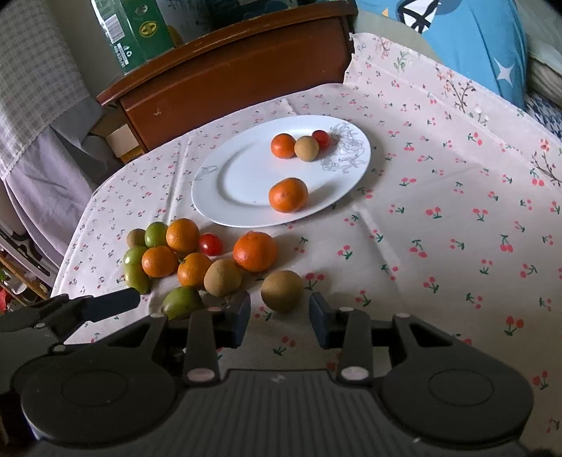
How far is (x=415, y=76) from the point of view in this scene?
0.816 feet

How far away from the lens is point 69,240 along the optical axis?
1.841 ft

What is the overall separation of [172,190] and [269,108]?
21.8 centimetres

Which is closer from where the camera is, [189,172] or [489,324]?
[489,324]

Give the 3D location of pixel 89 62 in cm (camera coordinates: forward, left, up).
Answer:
(53.4, 60.9, 56.1)

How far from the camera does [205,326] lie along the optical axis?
3.21 inches

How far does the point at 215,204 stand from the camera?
261mm

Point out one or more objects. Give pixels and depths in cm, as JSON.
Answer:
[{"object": "brown fruit", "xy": [282, 291], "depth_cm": 16.2}]

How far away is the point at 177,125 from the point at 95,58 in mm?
547

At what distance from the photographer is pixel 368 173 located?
0.24 m

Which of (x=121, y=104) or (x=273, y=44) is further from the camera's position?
(x=121, y=104)

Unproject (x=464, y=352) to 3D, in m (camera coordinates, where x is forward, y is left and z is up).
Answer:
(0.056, -0.054, -0.033)

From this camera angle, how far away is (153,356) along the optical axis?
0.201 ft

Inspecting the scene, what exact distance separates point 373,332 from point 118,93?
1.679ft

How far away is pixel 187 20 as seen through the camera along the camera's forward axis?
1.219 feet

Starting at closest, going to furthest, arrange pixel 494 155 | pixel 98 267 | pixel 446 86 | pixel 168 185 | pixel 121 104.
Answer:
pixel 494 155
pixel 446 86
pixel 98 267
pixel 168 185
pixel 121 104

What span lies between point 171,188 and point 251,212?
0.538ft

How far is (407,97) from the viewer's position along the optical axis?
28.2 centimetres
